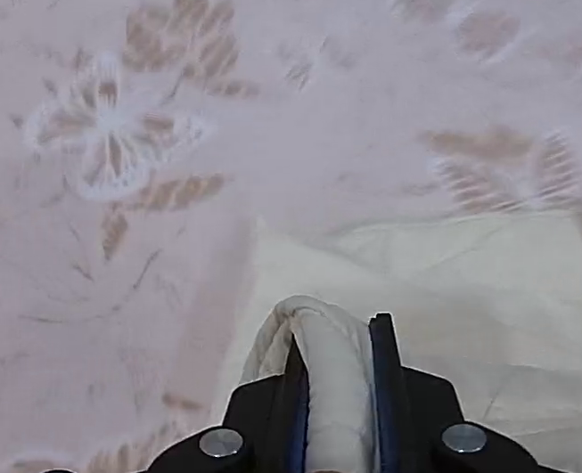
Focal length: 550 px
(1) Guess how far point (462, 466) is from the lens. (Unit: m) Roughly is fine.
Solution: Roughly 0.07 m.
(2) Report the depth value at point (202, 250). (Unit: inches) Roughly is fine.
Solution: Roughly 12 in from the viewpoint.
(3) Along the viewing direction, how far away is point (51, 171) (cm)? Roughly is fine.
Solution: It's 31 cm away.
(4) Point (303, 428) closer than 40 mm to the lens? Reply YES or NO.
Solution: NO
